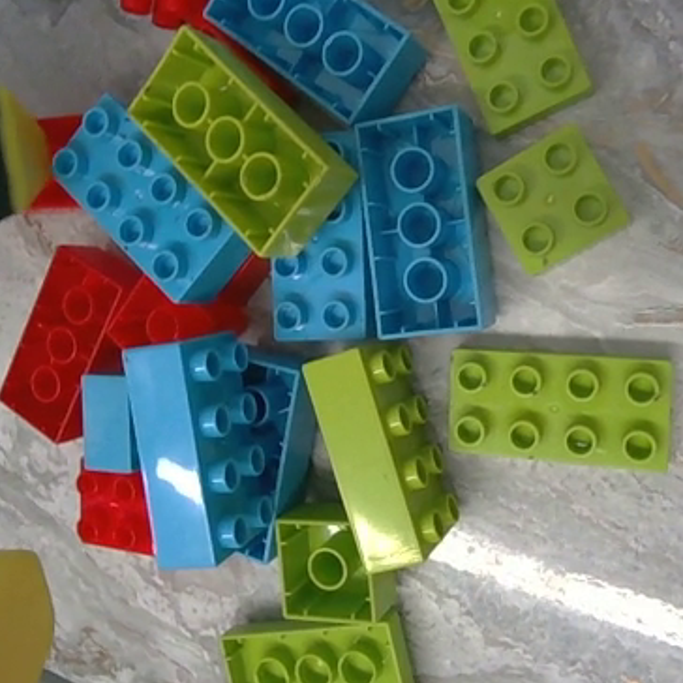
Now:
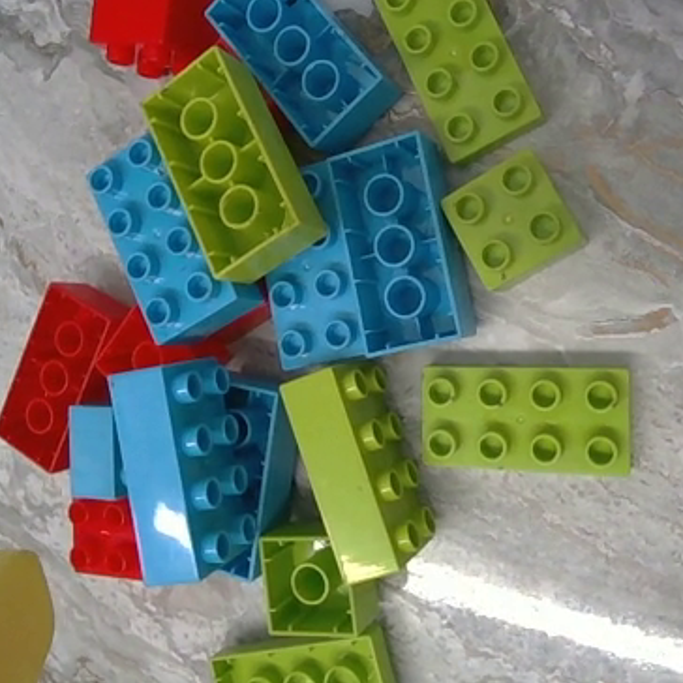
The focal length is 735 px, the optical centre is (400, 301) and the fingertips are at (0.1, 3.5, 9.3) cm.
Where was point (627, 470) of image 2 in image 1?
[664, 465]
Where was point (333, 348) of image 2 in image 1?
[330, 328]
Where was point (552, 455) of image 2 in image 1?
[587, 447]
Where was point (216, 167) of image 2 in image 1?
[227, 146]
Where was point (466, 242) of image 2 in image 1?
[504, 225]
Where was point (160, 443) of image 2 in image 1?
[177, 423]
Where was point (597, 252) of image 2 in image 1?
[642, 235]
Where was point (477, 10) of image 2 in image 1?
out of view
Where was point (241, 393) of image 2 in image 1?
[259, 369]
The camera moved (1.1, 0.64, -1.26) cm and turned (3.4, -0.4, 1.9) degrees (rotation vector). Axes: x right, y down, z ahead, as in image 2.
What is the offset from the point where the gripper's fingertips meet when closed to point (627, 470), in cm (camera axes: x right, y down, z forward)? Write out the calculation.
Match in image 1: (664, 465)
Lens distortion: small
Corrected for the turn = (664, 465) rotated by (-3.4, 0.4, -1.9) degrees = (680, 503)
Shift in x = 680 − 627 = 53 px
Pixels from centre = 680 − 400 = 280 px
Depth = (focal length × move right − pixels from centre × move ahead) ÷ shift = (735 × 1.1 − 280 × (-1.26)) ÷ 53 = (808.5 − (-352.8)) ÷ 53 = 1161.3 ÷ 53 = 21.9 cm
Right of the camera = (x − centre x) × depth ÷ focal length = (627 − 400) × 21.9 ÷ 735 = 6.8 cm
Down from the camera = (y − centre y) × depth ÷ focal length = (470 − 301) × 21.9 ÷ 735 = 5.0 cm
From the fingertips = (right, down, depth) − fingertips = (6.8, 5.0, 21.9) − (0.1, 3.5, 9.3) = (6.7, 1.5, 12.6) cm
Between the fingers? no
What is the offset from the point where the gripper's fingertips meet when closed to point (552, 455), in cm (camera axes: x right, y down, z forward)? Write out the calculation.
Match in image 1: (587, 447)
Lens distortion: small
Corrected for the turn = (587, 447) rotated by (-3.4, 0.4, -1.9) degrees = (601, 487)
Shift in x = 601 − 552 = 49 px
Pixels from centre = 601 − 400 = 201 px
Depth = (focal length × move right − pixels from centre × move ahead) ÷ shift = (735 × 1.1 − 201 × (-1.26)) ÷ 49 = (808.5 − (-253.26)) ÷ 49 = 1061.76 ÷ 49 = 21.7 cm
Right of the camera = (x − centre x) × depth ÷ focal length = (552 − 400) × 21.7 ÷ 735 = 4.5 cm
Down from the camera = (y − centre y) × depth ÷ focal length = (455 − 301) × 21.7 ÷ 735 = 4.5 cm
From the fingertips = (right, down, depth) − fingertips = (4.5, 4.5, 21.7) − (0.1, 3.5, 9.3) = (4.4, 1.0, 12.4) cm
Between the fingers? no
